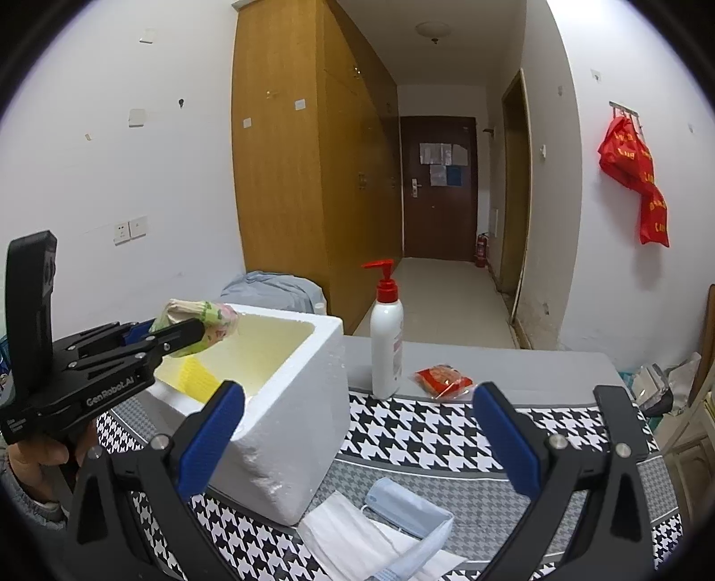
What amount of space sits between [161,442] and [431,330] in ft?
6.794

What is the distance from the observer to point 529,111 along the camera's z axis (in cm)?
127.0

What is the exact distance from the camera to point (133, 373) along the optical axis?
0.360ft

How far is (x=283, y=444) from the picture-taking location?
0.185 metres

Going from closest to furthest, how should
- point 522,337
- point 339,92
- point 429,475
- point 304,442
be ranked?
point 304,442 → point 429,475 → point 339,92 → point 522,337

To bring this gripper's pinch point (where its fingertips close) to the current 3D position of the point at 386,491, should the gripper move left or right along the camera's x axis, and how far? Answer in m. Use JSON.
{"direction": "right", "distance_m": 0.027}

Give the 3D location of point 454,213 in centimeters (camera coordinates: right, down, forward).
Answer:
(131.5, -123.9, 344.8)

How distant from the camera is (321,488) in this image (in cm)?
25.7

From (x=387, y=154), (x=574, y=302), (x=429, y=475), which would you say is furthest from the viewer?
(x=387, y=154)

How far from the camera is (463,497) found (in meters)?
0.229

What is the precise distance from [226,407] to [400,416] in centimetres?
31.1

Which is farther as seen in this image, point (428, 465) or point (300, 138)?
point (300, 138)

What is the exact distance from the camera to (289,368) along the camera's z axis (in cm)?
20.8

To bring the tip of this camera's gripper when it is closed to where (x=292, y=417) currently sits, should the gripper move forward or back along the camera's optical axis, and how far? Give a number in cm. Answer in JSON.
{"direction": "forward", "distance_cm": 6.8}

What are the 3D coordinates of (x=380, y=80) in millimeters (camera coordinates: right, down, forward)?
(233, -2324, 2136)

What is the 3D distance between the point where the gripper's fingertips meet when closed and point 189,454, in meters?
0.086

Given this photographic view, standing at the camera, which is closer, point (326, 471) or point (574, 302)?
point (326, 471)

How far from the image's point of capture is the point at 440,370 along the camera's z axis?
0.408m

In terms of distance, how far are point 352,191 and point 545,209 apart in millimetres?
1269

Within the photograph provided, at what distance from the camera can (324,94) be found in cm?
116.3

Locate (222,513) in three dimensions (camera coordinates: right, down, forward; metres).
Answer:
(-0.152, 0.234, 0.212)

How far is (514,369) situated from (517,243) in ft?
7.958

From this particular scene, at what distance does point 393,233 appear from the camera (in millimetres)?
3204

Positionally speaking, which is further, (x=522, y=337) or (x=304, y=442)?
(x=522, y=337)

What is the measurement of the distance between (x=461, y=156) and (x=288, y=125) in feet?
9.050

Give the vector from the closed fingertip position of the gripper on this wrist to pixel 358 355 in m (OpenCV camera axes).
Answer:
(0.000, 0.057, 0.372)

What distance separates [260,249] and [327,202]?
515 mm
